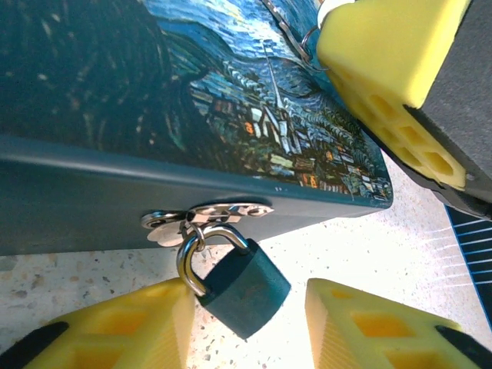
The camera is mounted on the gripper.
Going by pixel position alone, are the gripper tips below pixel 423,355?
No.

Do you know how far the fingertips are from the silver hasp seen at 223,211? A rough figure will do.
Approximately 35 millimeters.

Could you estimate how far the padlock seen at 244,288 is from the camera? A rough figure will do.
Approximately 84 millimeters.

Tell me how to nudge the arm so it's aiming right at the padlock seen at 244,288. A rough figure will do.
Left by 1 millimeter, up by 8 millimeters.

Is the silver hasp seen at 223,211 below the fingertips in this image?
No.

